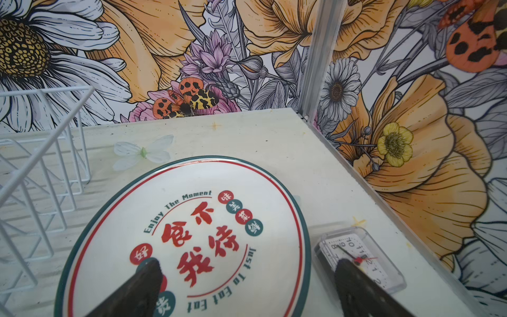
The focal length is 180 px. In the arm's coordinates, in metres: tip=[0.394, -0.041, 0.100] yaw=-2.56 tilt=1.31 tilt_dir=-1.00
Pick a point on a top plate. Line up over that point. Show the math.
Top plate: at (208, 215)
Going straight down, the gripper lands at: (245, 302)
Offset right in the picture ≈ -0.039 m
Offset up in the picture ≈ 0.075 m
Picture right, in the arm's axes = (cos(yaw), sin(yaw)) = (cos(-2.56), sin(-2.56)) = (-0.836, -0.549)
Picture up, in the arm's axes = (-sin(yaw), cos(yaw)) = (0.549, -0.836)
Move = offset right · picture right + offset up · picture up = -0.039 · (-0.836, -0.549) + 0.075 · (0.549, -0.836) = (0.074, -0.041) m
New position = tip + move = (0.394, -0.041) + (0.074, -0.041) = (0.468, -0.082) m
Length of the move = √(0.074² + (-0.041)²) = 0.085 m
Lined up to begin with (within 0.02 m)? 0.085 ≥ 0.02, so no
